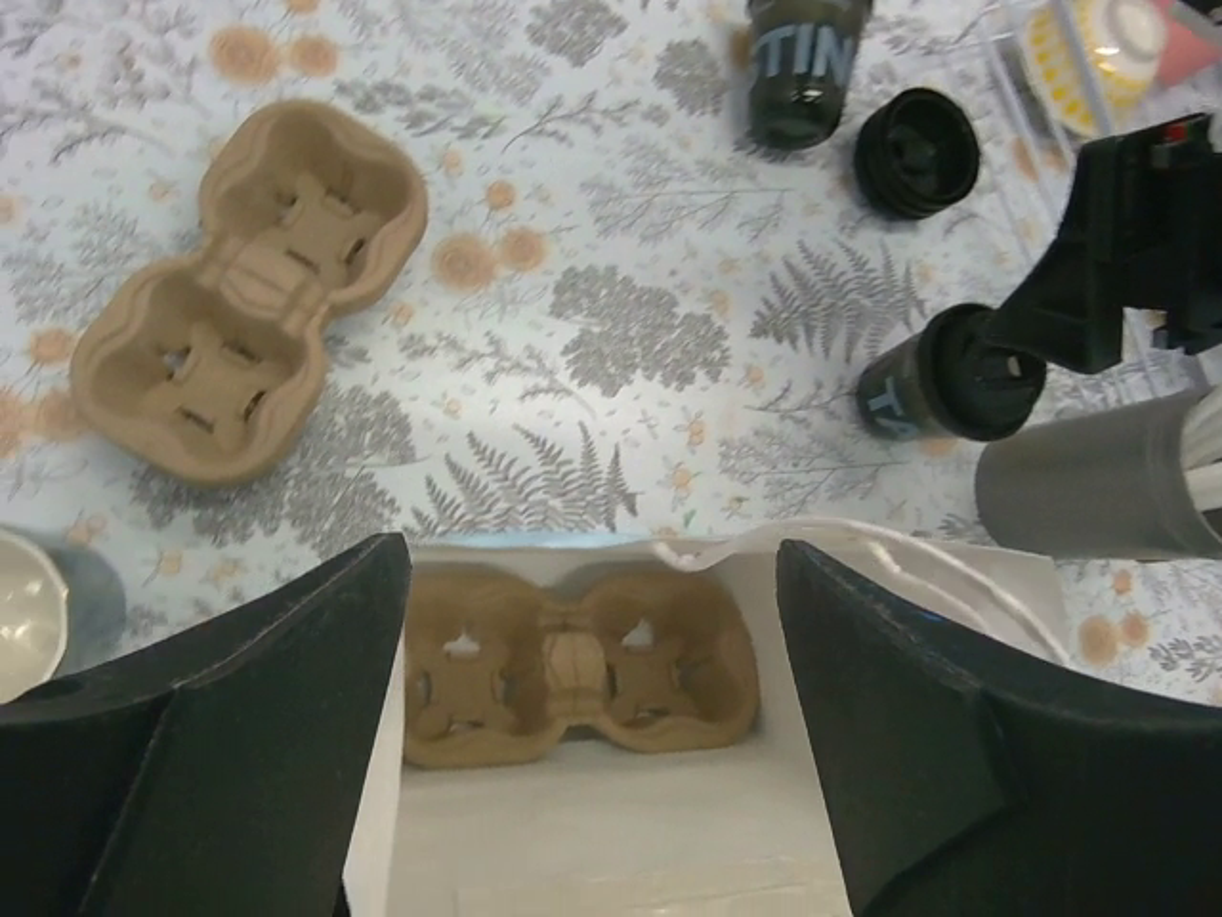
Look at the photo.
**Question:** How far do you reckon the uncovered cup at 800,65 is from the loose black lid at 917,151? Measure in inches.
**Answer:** 5.0 inches

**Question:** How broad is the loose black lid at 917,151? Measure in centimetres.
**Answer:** 9.4 centimetres

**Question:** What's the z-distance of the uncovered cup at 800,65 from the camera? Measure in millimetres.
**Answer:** 496 millimetres

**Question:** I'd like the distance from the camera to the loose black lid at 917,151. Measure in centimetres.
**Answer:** 55.9 centimetres

